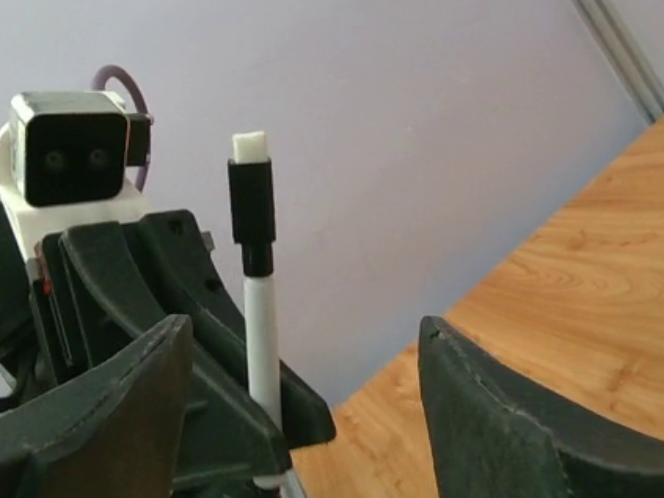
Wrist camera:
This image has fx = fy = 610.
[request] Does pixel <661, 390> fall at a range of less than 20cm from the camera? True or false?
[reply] False.
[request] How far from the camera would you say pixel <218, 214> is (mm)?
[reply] I'd estimate 792mm.
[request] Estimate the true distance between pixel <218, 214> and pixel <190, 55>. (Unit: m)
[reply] Looks like 0.203m.
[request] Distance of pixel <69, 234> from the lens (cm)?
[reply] Around 22.0cm.
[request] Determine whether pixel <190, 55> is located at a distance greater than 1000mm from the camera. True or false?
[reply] False.
